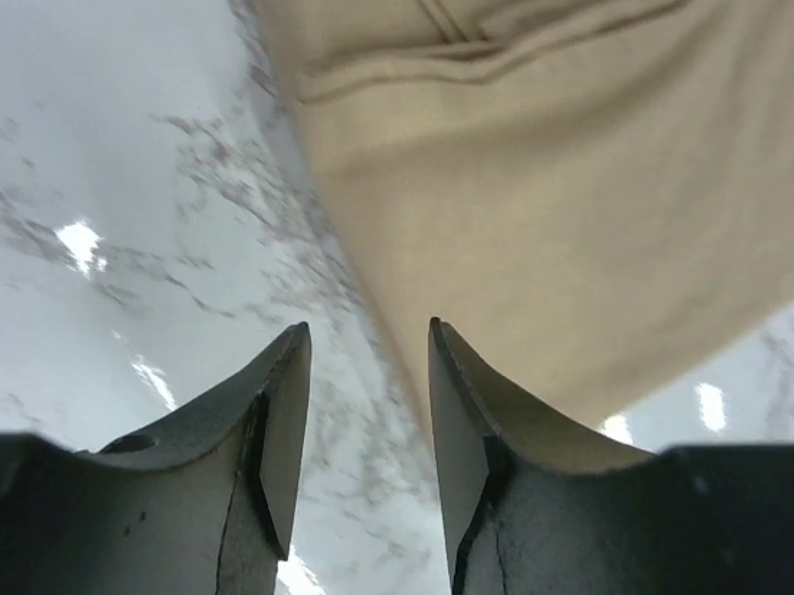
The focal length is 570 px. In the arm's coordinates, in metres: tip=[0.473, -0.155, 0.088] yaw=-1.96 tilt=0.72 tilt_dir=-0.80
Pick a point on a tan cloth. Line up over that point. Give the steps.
Tan cloth: pixel (548, 108)
Spot straight below the gripper: (302, 270)
Gap right in the picture ≈ 0.095 m
Gap up in the picture ≈ 0.061 m
Picture right, in the arm's axes = (cos(yaw), sin(yaw)) = (cos(-1.96), sin(-1.96)) = (-0.379, -0.925)
Picture up, in the arm's axes = (-sin(yaw), cos(yaw)) = (0.925, -0.379)
Move = gap right × picture right + gap up × picture up = 0.095 × (-0.379, -0.925) + 0.061 × (0.925, -0.379) = (0.020, -0.111) m
Target = tip + move = (0.473, -0.155) + (0.020, -0.111) = (0.493, -0.266) m
Length of the move = √(0.020² + (-0.111)²) = 0.113 m
Lined up before the move (within 0.02 m)? 0.113 ≥ 0.02, so no
